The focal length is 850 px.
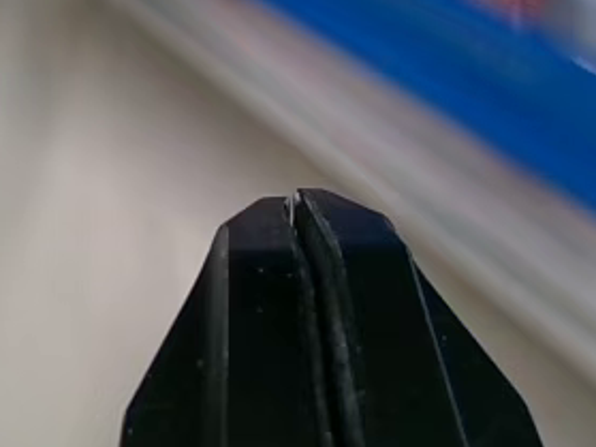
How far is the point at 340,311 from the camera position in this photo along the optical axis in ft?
0.225

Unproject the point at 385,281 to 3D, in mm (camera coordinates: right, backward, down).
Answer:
(7, -72, 5)

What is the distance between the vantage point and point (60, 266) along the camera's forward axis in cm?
19.4

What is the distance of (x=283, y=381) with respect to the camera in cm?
6.4

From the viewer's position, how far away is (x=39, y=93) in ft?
0.756

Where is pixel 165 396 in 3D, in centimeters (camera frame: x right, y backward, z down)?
(-1.0, -6.4, 1.3)

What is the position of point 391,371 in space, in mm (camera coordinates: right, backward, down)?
(7, -65, 11)

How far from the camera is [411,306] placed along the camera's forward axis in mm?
71

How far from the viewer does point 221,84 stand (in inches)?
8.71

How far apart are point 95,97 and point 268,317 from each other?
0.569ft

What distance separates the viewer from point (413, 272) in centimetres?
7.4

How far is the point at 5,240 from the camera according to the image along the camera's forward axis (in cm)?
19.9

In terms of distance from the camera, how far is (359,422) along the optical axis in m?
0.062
